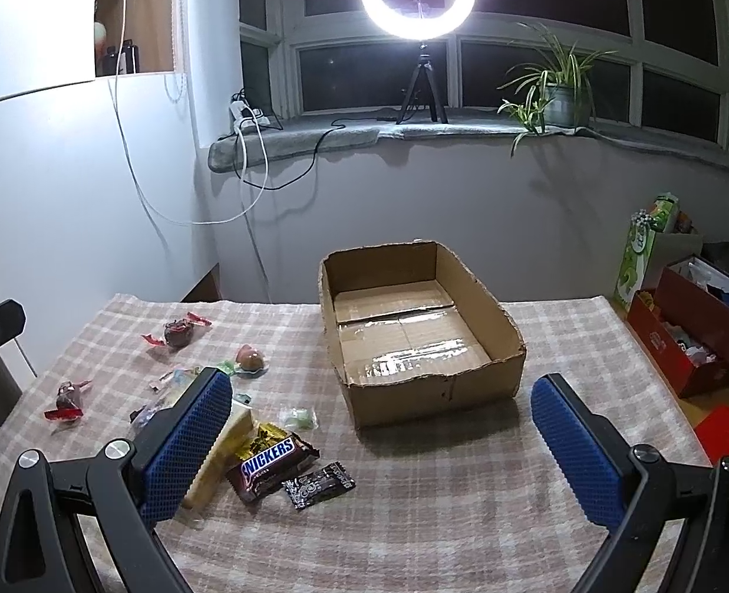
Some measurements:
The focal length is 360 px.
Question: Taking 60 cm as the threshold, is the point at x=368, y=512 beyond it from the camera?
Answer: no

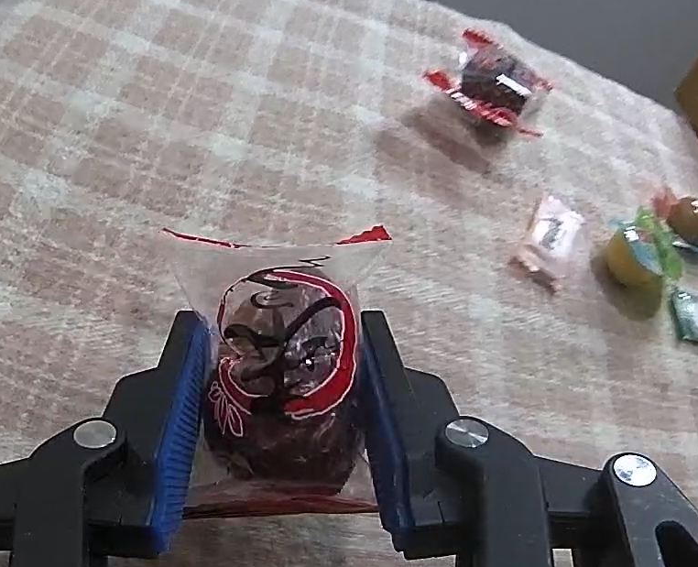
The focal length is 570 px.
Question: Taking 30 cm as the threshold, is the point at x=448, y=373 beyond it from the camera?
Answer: no

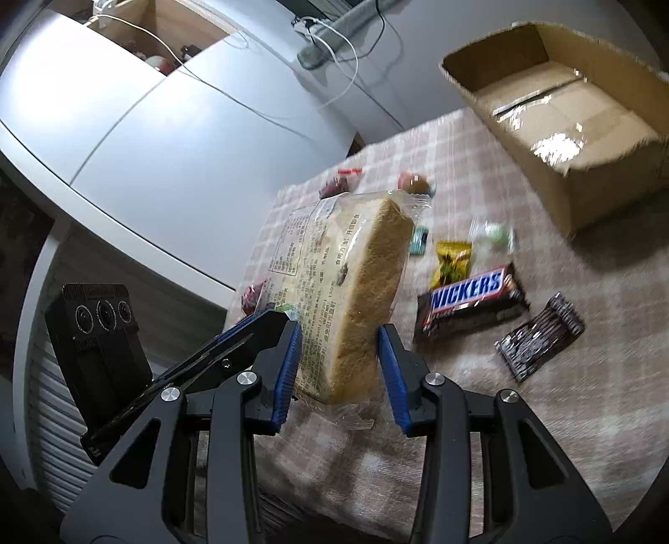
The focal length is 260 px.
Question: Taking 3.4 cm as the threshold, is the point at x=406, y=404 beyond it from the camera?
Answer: yes

